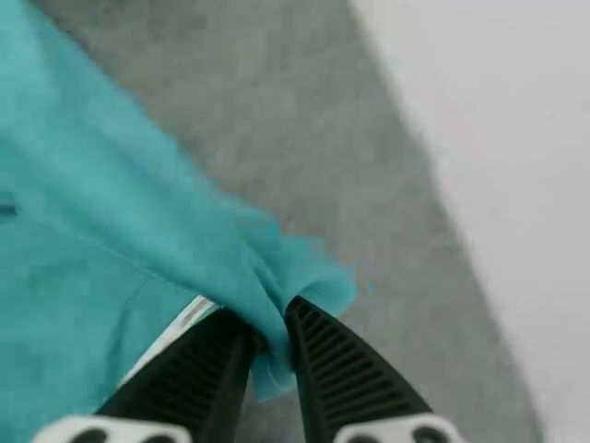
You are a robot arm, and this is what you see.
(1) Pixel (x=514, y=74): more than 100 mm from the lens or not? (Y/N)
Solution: Y
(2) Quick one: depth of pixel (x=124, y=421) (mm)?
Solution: 73 mm
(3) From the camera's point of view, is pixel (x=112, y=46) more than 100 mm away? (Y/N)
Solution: Y
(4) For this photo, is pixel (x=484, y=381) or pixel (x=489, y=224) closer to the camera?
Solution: pixel (x=489, y=224)
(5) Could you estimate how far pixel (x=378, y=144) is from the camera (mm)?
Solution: 345 mm
